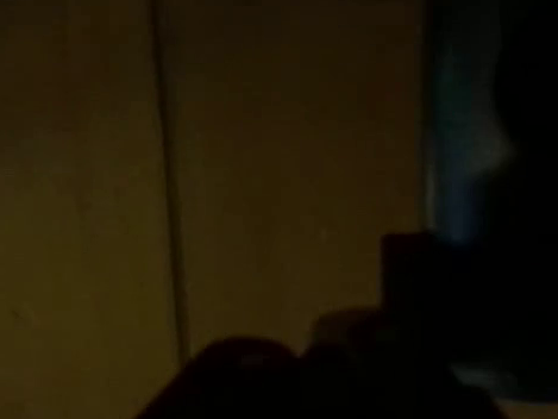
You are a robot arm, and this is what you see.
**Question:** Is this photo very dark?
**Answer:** Yes, it's very dark.

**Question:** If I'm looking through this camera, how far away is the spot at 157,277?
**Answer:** The distance from the camera to the spot at 157,277 comes out to 19.8cm.

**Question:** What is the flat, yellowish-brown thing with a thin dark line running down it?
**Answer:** It looks like a wooden surface, perhaps a panel or tabletop, with a seam in it.

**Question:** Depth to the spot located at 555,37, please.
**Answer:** As far as I can tell, the spot located at 555,37 is 12.3cm from the camera.

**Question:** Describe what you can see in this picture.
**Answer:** A dim view shows a yellowish-brown surface with a dark seam, black silhouetted shapes along the bottom and right, and a faint bluish patch at the upper right.

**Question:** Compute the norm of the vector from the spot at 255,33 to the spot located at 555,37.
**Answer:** The 3D distance between the spot at 255,33 and the spot located at 555,37 comes to 7.1cm.

